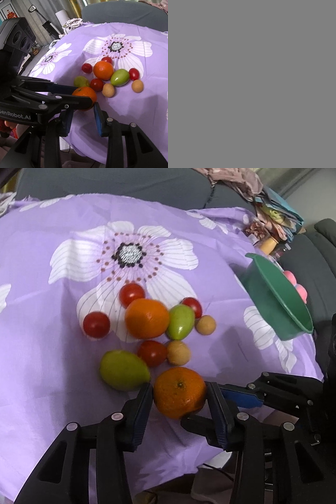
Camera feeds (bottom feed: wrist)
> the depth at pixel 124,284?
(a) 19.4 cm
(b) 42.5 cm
(a) 19.4 cm
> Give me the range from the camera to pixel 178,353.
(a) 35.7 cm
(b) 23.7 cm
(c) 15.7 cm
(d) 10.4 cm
(c) 15.7 cm
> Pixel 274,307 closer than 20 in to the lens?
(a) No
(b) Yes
(b) Yes
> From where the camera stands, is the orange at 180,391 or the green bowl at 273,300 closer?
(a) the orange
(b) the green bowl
(a) the orange
